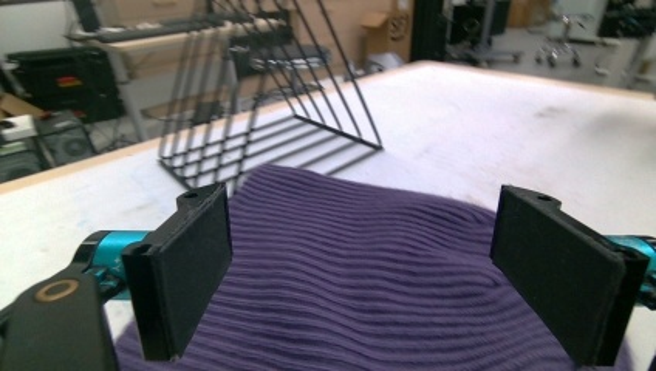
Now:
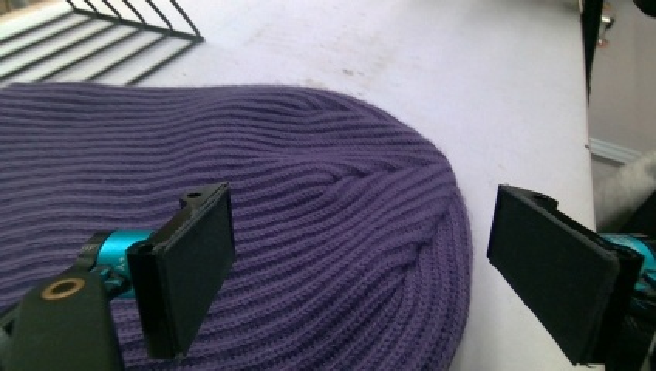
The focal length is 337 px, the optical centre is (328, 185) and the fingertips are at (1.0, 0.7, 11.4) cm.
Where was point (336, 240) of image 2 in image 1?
[494, 336]
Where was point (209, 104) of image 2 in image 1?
[394, 202]
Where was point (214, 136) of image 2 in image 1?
[397, 228]
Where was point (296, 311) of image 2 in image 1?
out of view
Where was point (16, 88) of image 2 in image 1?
[267, 167]
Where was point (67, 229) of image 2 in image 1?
[293, 274]
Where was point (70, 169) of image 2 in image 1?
[298, 228]
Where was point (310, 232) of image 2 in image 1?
[470, 323]
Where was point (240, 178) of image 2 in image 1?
[415, 264]
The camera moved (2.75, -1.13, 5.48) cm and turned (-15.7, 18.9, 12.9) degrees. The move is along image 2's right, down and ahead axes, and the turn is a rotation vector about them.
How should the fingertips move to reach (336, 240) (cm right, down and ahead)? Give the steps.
Same point in image 1: (494, 336)
Lens distortion: small
Without the rotation = (494, 336) rotated by (15.7, -18.9, -12.9) degrees = (380, 203)
Disparity in x = 380 − 336 = 44 px
Pixels from centre = 380 − 328 = 52 px
Depth = (focal length × move right − pixels from centre × move ahead) / disparity = (337 × 2.75 − 52 × 5.48) / 44 = (926.75 − 284.96) / 44 = 641.79 / 44 = 14.6 cm
Right of the camera = (x − centre x) × depth / focal length = (336 − 328) × 14.6 / 337 = 0.3 cm
Down from the camera = (y − centre y) × depth / focal length = (240 − 185) × 14.6 / 337 = 2.4 cm
From the fingertips = (right, down, depth) − fingertips = (0.3, 2.4, 14.6) − (1.0, 0.7, 11.4) = (-0.7, 1.7, 3.2) cm
If I closed now, would that point be between the fingertips? no
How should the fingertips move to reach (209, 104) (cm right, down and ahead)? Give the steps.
Same point in image 1: (394, 202)
Lens distortion: small
Without the rotation = (394, 202) rotated by (15.7, -18.9, -12.9) degrees = (274, 106)
Disparity in x = 274 − 209 = 65 px
Pixels from centre = 274 − 328 = -54 px
Depth = (focal length × move right − pixels from centre × move ahead) / disparity = (337 × 2.75 − (-54) × 5.48) / 65 = (926.75 − (-295.92)) / 65 = 1222.67 / 65 = 18.8 cm
Right of the camera = (x − centre x) × depth / focal length = (209 − 328) × 18.8 / 337 = -6.6 cm
Down from the camera = (y − centre y) × depth / focal length = (104 − 185) × 18.8 / 337 = -4.5 cm
From the fingertips = (right, down, depth) − fingertips = (-6.6, -4.5, 18.8) − (1.0, 0.7, 11.4) = (-7.6, -5.2, 7.4) cm
If I closed now, would that point be between the fingertips? no
